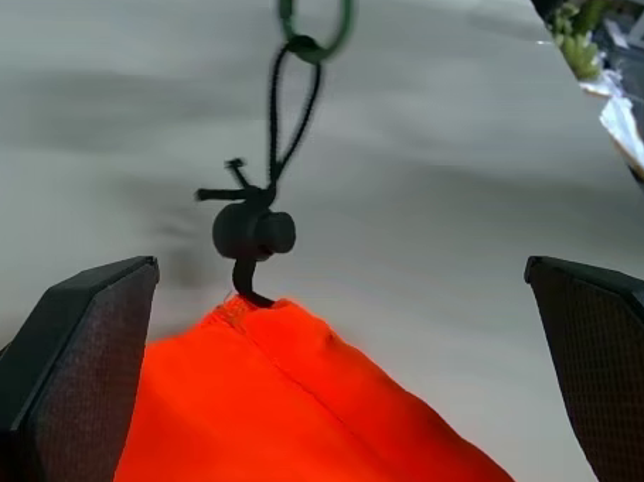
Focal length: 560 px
the spot at pixel <476, 161>-the round black toggle @ <252, 232> closer to camera	round black toggle @ <252, 232>
the spot at pixel <353, 361> farther than the spot at pixel <556, 273> by (centimeters)	5.2
the spot at pixel <252, 239> rearward offset from the spot at pixel <613, 455> (centimeters)	4.6
distance from camera to the spot at pixel <385, 140> (centimeters)	22.3
